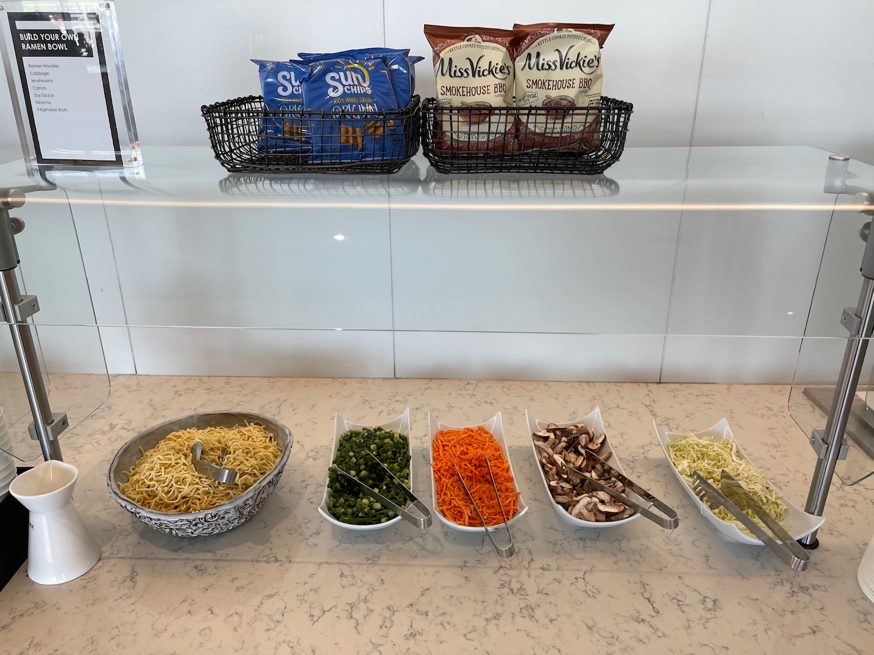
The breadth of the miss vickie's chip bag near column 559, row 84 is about 0.12m.
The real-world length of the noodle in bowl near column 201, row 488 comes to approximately 0.30m.
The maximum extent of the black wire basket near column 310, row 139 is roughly 0.30m.
